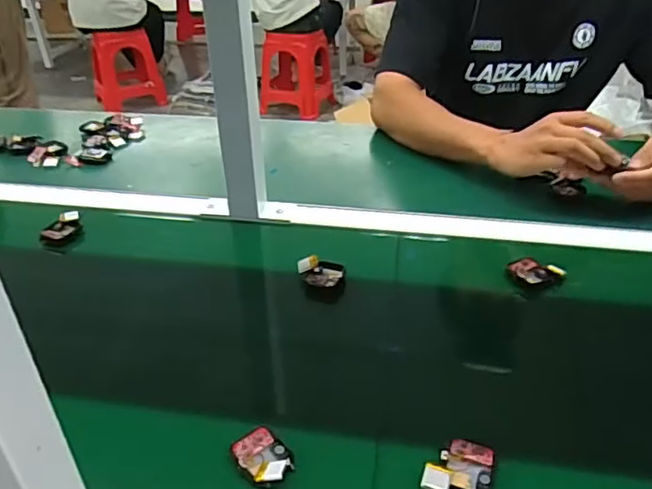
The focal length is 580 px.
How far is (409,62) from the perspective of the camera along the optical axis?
3.246 ft

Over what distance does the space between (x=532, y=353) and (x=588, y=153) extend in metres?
0.542

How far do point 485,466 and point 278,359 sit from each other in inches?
20.15

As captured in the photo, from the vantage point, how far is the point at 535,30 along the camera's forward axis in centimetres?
95.0

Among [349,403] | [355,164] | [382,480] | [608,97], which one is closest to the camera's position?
[382,480]

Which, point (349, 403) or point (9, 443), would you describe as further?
point (349, 403)

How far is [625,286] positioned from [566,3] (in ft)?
1.577

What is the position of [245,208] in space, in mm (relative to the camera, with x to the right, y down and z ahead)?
(-100, -44, 716)

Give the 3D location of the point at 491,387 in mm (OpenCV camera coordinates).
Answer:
(327, 283, 1146)

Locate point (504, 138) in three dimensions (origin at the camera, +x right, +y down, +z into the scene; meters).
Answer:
(0.231, -0.137, 0.750)

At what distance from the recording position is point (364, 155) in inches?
34.71

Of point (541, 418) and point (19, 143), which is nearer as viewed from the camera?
point (19, 143)

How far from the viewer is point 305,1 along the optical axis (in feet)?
8.702

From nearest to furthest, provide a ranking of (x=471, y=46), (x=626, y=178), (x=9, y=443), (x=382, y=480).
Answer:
(x=9, y=443) < (x=382, y=480) < (x=626, y=178) < (x=471, y=46)

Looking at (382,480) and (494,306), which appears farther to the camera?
(494,306)

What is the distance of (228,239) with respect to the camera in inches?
28.89

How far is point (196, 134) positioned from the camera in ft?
3.126

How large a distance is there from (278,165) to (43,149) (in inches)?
14.41

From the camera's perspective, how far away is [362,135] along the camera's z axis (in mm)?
941

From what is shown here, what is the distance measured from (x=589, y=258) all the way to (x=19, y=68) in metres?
1.882

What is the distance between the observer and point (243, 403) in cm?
93.0

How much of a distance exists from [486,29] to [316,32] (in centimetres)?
199.6

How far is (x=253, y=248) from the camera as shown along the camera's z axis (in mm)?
746
